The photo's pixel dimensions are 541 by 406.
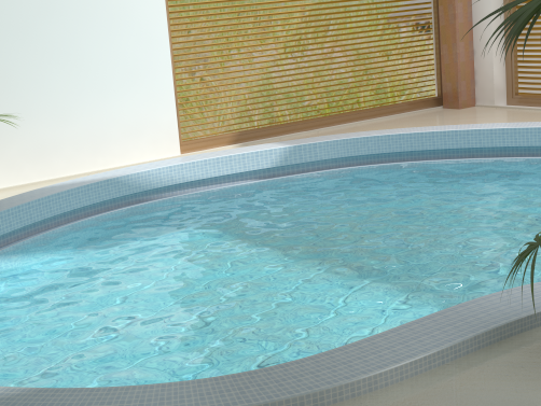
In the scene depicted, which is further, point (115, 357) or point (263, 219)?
point (263, 219)

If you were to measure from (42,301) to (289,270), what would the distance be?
1754 millimetres

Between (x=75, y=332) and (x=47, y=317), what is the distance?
0.42 meters

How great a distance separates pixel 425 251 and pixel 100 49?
4498mm

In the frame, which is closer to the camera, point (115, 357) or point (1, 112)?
point (115, 357)

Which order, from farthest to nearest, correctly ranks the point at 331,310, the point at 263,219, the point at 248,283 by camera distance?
the point at 263,219, the point at 248,283, the point at 331,310

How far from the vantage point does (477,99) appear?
1265 centimetres

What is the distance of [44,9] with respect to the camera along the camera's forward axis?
950 cm

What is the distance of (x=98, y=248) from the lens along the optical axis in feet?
26.1

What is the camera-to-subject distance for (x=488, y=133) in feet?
33.9

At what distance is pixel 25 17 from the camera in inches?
370

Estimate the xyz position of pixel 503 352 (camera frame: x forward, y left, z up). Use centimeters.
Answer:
(443, -106, -68)

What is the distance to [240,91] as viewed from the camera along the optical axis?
18.1 metres

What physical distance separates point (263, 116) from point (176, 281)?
11.5 meters

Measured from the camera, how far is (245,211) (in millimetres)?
8855

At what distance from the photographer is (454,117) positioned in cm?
1183

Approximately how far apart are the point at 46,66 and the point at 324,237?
3690mm

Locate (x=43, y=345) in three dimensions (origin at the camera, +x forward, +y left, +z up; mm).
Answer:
(5741, 1373, -860)

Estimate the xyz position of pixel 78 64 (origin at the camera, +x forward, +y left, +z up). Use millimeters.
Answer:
(9783, 1989, 1437)

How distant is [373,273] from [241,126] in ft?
38.6

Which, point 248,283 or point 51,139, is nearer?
point 248,283

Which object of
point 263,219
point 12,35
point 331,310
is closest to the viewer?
point 331,310

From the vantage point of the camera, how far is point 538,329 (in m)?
4.69
